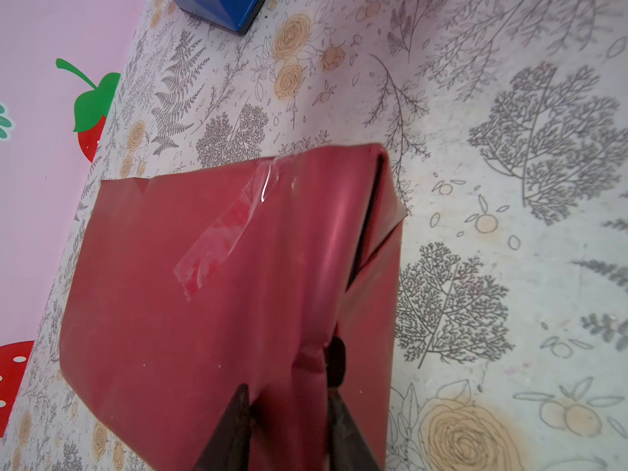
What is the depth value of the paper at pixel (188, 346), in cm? 11.2
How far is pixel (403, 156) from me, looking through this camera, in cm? 16.8
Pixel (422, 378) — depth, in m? 0.137
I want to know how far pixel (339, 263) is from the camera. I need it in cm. 8.2
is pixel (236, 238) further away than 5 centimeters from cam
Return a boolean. True
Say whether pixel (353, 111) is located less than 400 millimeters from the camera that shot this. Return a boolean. True
